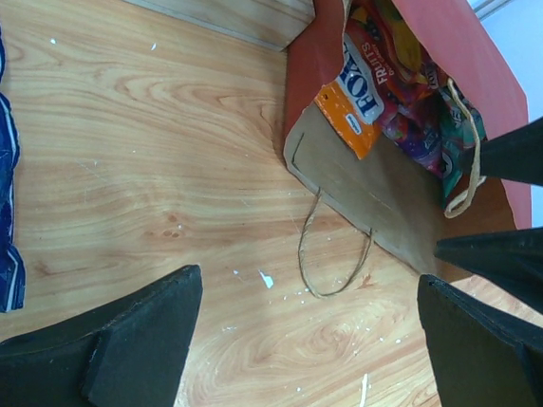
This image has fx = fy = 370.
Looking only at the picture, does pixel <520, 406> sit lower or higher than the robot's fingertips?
lower
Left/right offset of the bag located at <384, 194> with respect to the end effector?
7.9 cm right
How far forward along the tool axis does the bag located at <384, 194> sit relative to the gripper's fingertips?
21.6 cm
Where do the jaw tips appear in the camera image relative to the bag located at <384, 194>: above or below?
below
